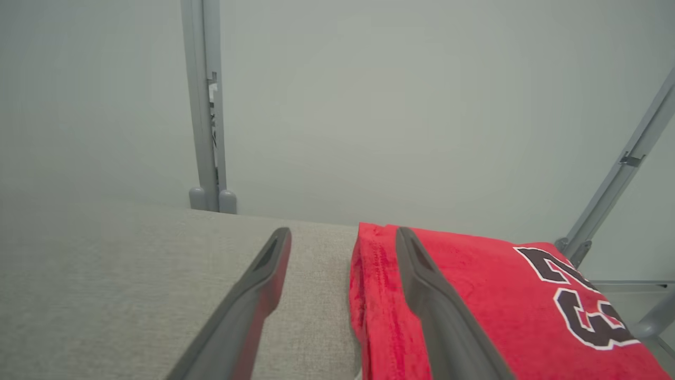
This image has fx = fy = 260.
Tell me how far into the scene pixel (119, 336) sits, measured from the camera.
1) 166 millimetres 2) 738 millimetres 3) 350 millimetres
1)
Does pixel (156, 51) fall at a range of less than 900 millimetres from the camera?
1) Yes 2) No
1)
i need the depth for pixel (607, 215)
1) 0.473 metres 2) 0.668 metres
2)
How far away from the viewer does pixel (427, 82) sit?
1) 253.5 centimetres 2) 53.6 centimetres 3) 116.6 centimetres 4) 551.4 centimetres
2)
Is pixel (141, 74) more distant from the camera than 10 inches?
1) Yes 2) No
1)
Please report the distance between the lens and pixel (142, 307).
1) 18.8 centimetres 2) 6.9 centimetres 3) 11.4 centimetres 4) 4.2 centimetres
1)
